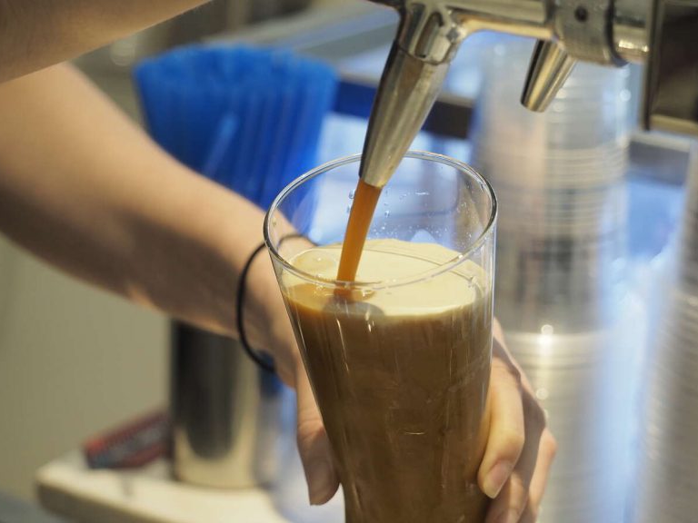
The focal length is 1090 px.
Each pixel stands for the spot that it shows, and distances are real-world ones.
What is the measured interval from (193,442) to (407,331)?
542 mm

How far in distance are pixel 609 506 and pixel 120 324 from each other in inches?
78.8

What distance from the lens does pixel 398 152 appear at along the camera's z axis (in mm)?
381

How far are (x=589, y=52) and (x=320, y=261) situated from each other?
175 mm

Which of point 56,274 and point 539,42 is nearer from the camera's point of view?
point 539,42

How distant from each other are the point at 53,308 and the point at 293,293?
225 centimetres

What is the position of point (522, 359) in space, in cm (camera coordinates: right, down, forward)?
(12, 7, 72)

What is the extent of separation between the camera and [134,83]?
0.96 metres

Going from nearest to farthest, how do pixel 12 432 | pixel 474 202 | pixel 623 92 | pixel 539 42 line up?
1. pixel 539 42
2. pixel 474 202
3. pixel 623 92
4. pixel 12 432

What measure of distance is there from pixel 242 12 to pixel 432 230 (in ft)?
8.58

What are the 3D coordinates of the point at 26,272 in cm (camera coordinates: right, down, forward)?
(-80, 3, 272)

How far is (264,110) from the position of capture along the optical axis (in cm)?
88

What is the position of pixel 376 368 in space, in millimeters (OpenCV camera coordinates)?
(11, 44, 451)

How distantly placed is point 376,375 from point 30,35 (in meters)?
0.20

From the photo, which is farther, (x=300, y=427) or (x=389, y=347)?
(x=300, y=427)

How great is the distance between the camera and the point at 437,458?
0.48m

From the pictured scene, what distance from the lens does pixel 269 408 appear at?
95 centimetres

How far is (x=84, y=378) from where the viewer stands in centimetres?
237

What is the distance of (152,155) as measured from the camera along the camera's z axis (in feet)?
2.72

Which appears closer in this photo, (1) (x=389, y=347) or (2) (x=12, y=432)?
(1) (x=389, y=347)

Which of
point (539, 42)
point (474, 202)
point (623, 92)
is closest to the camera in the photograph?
point (539, 42)

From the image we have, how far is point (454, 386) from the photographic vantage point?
0.46 m

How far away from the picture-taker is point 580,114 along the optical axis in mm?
754
